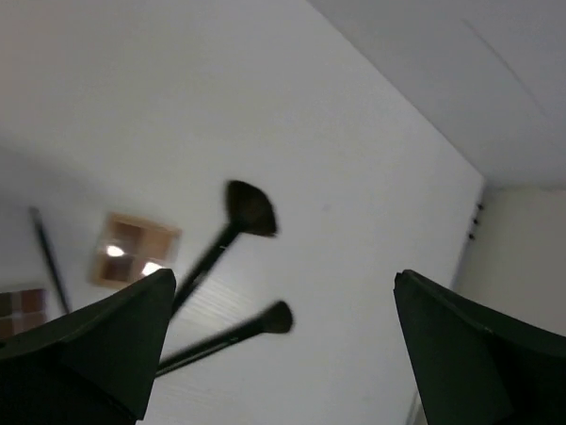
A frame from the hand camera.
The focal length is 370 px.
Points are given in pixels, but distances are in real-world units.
Please compute the straight-line distance between pixel (x=315, y=265) and pixel (x=421, y=374). Roughly is fine. Answer: ~34 centimeters
When you look at this photo, can you tell me which of the two, pixel (x=396, y=107) or pixel (x=323, y=321), is positioned farther away from the camera that took it? Answer: pixel (x=396, y=107)
how far between pixel (x=8, y=220) and pixel (x=323, y=321)
Roughly is fine. Answer: ~34 centimeters
